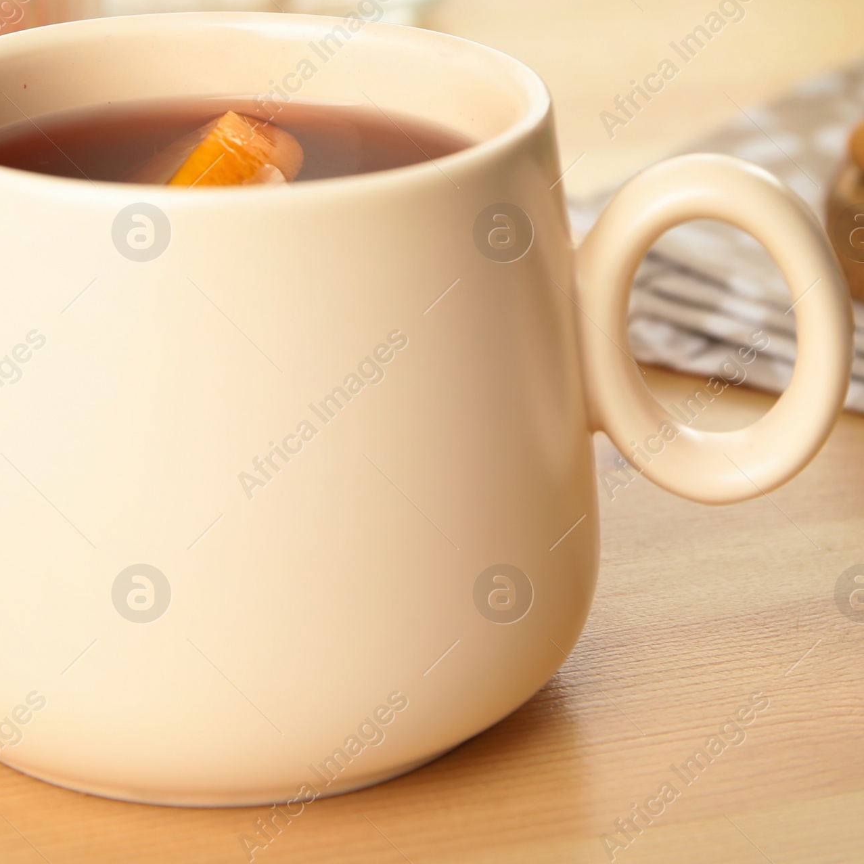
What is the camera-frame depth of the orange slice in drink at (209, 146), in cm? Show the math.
Edges: (141, 169), (302, 165)
Actual span across the view ~ 2.3 cm
Span in pixels = sqrt((302 - 141)**2 + (169 - 165)**2) = 161 px
Focal length ~ 3830 px
Depth = focal length * actual span / span in pixels = 3830 * 2.3 / 161 = 54.7 cm
